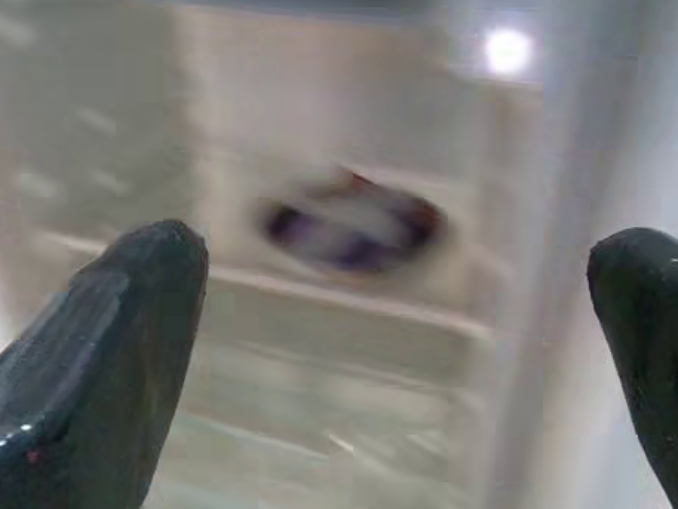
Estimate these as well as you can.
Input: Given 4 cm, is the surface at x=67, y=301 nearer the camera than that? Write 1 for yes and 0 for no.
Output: 0
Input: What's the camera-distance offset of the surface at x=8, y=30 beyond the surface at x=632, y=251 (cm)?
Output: 31.9
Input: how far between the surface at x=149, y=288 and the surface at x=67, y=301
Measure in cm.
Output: 0.9
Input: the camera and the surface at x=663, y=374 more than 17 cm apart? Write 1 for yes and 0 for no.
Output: 0
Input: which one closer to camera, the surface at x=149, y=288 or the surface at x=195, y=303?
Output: surface at x=149, y=288
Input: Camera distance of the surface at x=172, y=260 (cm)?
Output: 8.5
